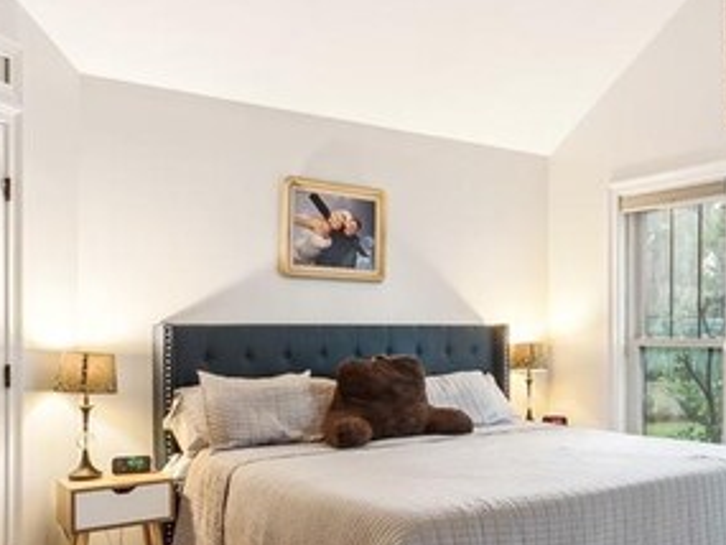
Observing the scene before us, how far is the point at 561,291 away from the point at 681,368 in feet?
3.54

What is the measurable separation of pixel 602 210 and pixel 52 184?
3.21m

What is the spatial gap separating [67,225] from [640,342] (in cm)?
333

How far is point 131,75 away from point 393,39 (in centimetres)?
133

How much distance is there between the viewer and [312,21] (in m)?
4.16

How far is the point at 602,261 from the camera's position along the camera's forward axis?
5118 mm

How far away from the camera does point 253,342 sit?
4378mm

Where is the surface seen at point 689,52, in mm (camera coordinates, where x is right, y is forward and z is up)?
(1928, 4519, 1301)

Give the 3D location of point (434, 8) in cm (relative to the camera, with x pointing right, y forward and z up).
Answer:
(40, 426, 138)

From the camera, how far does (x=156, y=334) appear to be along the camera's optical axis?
166 inches

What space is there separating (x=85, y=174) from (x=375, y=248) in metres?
1.62

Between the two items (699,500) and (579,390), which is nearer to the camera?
(699,500)

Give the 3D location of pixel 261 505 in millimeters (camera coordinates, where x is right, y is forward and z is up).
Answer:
(-360, 2975, -864)

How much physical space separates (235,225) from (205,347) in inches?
27.5

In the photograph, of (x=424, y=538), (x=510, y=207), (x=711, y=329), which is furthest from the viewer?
(x=510, y=207)

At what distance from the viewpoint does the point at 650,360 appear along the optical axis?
16.1 ft

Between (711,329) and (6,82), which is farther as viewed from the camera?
(711,329)

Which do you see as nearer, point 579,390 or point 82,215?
point 82,215

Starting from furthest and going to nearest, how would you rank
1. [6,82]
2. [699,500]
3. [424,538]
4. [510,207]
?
[510,207] > [6,82] > [699,500] > [424,538]

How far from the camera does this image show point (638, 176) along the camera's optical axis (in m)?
4.81

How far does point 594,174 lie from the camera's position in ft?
17.0

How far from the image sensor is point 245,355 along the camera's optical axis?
4356 millimetres

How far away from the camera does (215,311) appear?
4.42 metres
